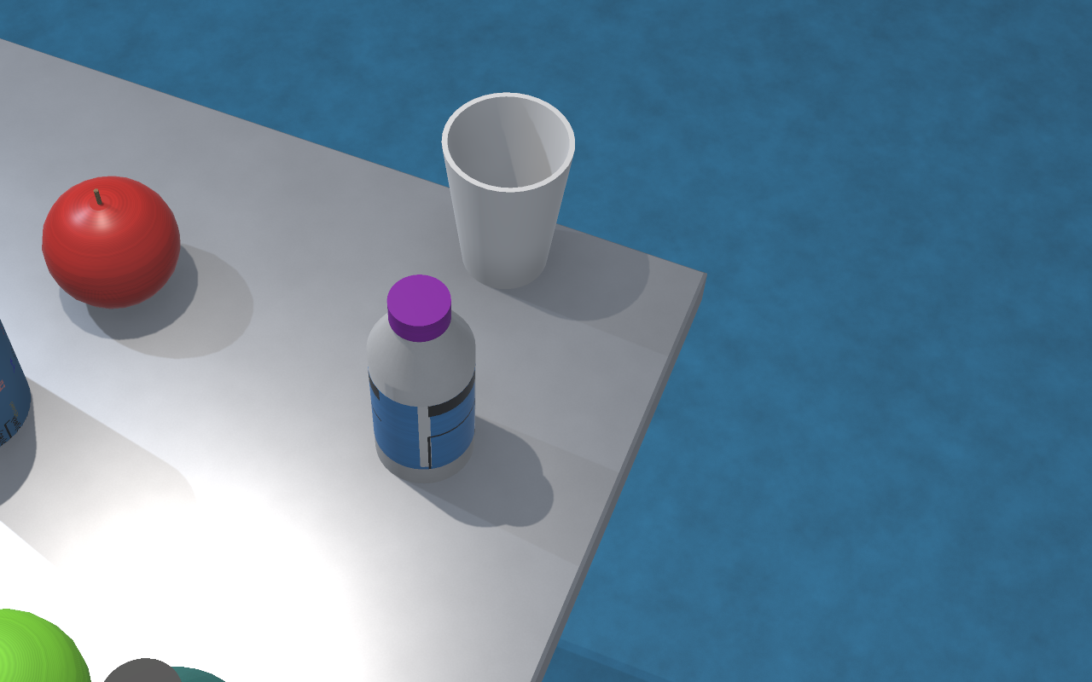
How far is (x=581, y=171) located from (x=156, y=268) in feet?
4.29

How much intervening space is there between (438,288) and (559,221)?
133.1cm

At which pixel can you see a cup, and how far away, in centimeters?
(507, 158), 86.1 centimeters

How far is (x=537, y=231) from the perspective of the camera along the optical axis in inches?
32.74

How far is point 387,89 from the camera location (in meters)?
2.16

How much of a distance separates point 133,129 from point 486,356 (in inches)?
10.77

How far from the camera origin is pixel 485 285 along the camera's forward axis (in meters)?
0.88

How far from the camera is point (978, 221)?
207.0 cm

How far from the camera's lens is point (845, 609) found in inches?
68.18

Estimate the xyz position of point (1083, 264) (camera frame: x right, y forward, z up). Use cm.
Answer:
(71.9, 203.4, 10.2)

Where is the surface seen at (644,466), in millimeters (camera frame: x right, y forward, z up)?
(118, 1827, -151)

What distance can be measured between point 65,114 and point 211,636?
1.204 feet

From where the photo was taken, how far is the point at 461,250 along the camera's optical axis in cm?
87.5

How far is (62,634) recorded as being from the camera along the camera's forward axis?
687 millimetres

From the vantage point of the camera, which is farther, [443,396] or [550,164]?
[550,164]

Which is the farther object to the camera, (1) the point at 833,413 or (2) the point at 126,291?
(1) the point at 833,413

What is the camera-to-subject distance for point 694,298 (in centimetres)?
87.8
